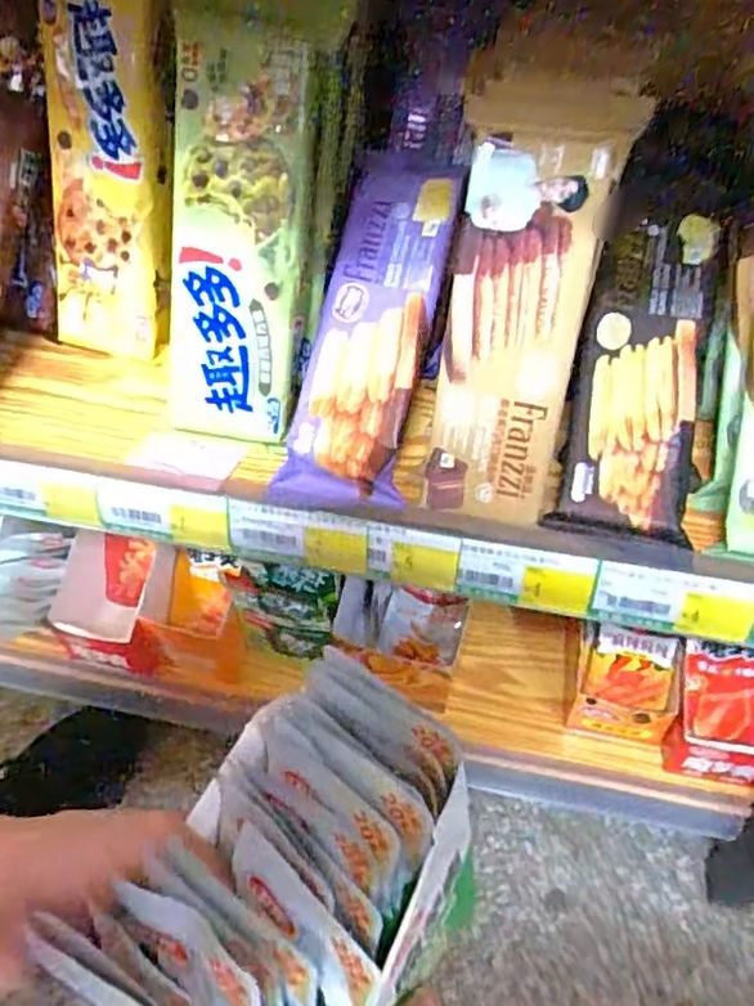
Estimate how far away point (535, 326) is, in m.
0.35
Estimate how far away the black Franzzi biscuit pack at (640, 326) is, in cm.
39.8
